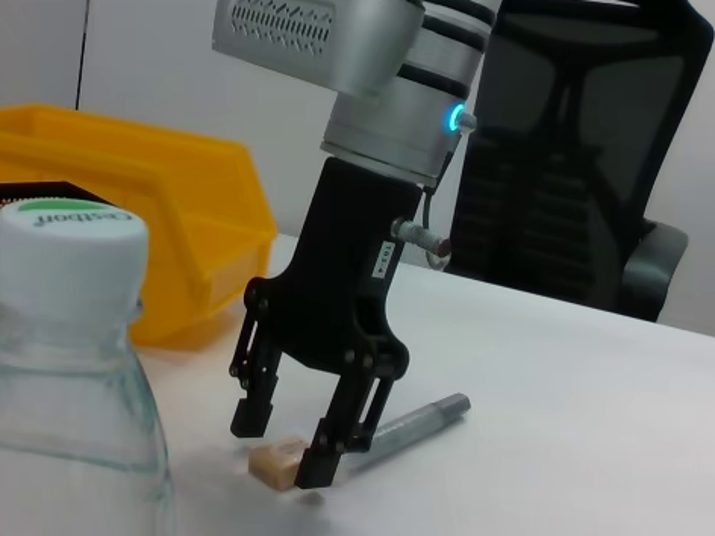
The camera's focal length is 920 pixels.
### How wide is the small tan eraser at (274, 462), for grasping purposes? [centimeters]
About 2.5 centimeters

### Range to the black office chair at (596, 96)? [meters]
About 1.727 meters

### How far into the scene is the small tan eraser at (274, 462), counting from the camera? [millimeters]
About 438 millimeters

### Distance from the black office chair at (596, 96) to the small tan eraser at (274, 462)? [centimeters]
About 148.0 centimeters

